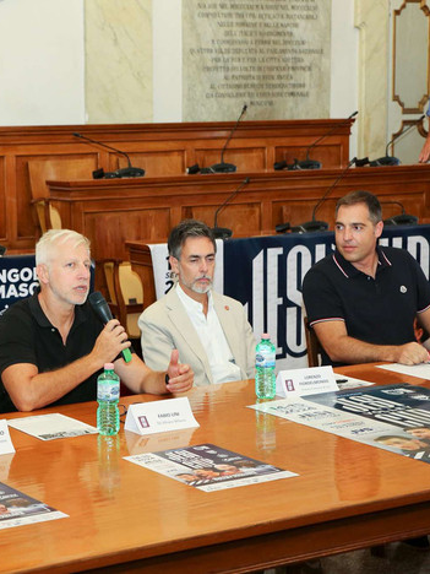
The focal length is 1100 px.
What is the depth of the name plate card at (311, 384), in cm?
321.5
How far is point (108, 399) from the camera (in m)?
2.775
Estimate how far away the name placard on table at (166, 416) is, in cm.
280.9
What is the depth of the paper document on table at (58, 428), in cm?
284.6
